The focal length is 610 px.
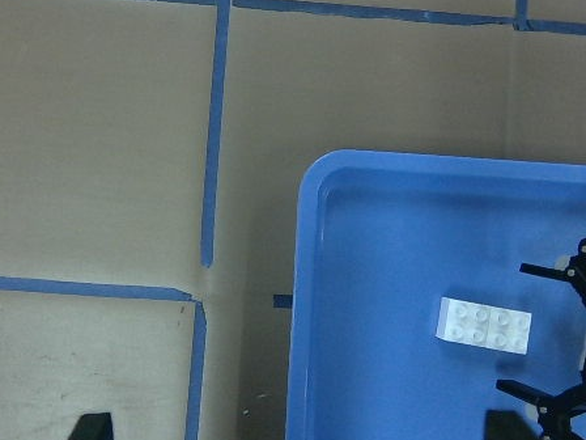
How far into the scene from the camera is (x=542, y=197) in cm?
50.1

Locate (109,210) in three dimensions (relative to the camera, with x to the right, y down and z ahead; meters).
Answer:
(-0.146, -0.008, 0.473)

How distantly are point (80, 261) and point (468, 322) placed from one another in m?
0.30

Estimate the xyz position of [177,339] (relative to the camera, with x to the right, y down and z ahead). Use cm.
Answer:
(-9.1, 9.4, 47.5)

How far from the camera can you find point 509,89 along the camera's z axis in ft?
1.67

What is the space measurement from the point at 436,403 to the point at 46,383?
1.002 feet

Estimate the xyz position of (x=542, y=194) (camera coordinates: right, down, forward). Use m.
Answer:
(0.199, -0.021, 0.500)

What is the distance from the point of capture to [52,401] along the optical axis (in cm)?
46.4

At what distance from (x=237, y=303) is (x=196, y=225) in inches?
2.72

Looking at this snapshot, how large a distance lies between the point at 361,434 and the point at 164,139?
280 millimetres

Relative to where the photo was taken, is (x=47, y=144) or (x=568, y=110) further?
(x=568, y=110)

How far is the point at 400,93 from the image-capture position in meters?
0.50

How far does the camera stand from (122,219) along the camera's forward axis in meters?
0.47

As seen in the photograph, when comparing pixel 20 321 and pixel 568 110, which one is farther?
pixel 568 110

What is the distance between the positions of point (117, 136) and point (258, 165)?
0.379ft

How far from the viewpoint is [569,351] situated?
50.4 centimetres

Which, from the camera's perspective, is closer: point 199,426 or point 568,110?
point 199,426

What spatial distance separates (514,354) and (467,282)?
0.07m

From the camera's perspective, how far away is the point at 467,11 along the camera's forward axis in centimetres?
50.7

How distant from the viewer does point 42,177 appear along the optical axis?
0.47 meters

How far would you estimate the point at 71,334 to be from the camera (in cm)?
46.7
